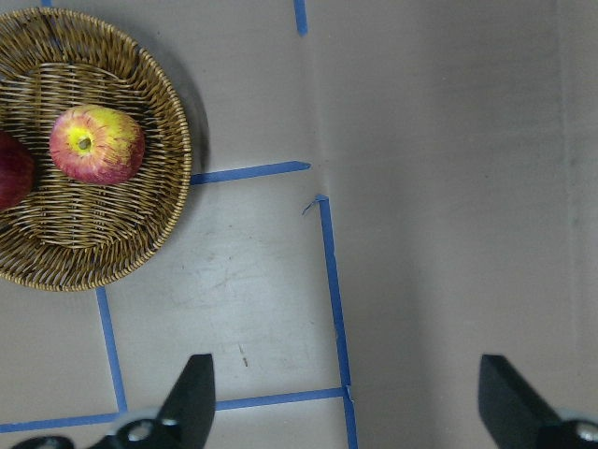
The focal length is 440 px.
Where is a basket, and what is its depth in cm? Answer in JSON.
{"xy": [76, 236], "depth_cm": 43.6}
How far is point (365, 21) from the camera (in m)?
0.40
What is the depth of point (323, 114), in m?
0.42
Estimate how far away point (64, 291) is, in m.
0.41
